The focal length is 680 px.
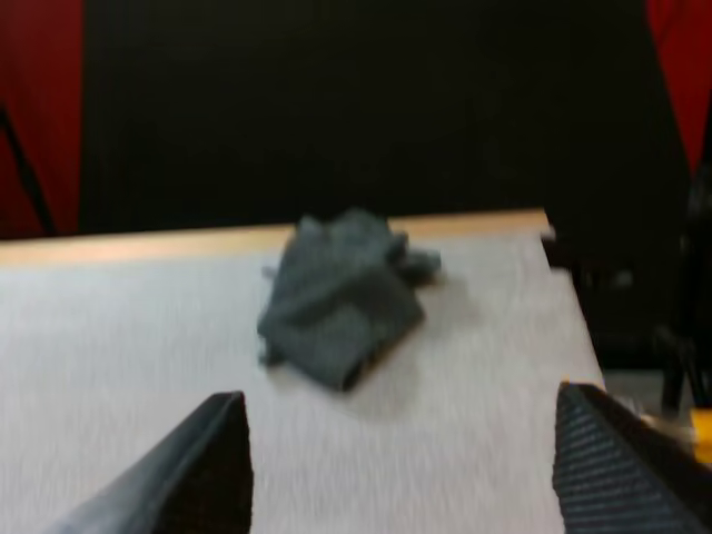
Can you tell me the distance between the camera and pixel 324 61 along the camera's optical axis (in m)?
1.290

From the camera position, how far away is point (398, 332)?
66.4cm

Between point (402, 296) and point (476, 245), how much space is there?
0.529 ft

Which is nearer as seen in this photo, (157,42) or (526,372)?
(526,372)

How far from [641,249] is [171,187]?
931 mm

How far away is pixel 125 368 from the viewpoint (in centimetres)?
67.8

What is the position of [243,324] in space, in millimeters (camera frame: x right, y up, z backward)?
(-128, -50, -718)

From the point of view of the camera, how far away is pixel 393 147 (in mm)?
1305

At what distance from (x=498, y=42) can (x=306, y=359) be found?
876mm

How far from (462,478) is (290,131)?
0.940 metres

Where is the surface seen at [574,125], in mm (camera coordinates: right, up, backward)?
(400, 290, -1296)

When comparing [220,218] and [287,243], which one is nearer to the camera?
[287,243]

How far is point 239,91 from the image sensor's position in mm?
1318

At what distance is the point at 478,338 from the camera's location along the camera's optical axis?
653mm

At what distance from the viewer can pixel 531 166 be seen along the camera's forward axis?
4.263ft

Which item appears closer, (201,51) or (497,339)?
(497,339)

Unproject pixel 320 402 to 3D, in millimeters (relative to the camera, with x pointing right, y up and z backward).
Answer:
(-38, -111, -605)

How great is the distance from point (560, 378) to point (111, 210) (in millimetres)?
1094

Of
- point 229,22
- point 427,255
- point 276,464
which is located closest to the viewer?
point 276,464

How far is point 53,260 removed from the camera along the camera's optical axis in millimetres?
886

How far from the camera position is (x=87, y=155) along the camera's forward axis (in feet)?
4.555

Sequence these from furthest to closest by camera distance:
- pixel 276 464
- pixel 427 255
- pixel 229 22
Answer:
pixel 229 22, pixel 427 255, pixel 276 464

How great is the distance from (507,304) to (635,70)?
2.640ft
